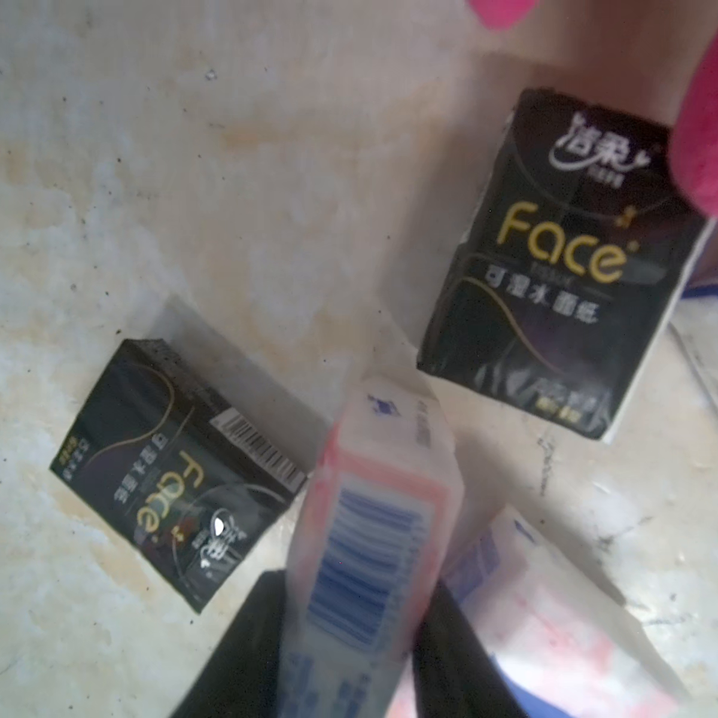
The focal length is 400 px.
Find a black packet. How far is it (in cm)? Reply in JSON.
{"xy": [170, 465], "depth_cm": 10.9}
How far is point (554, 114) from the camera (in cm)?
8.3
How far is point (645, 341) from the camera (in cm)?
8.7
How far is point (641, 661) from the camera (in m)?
0.095
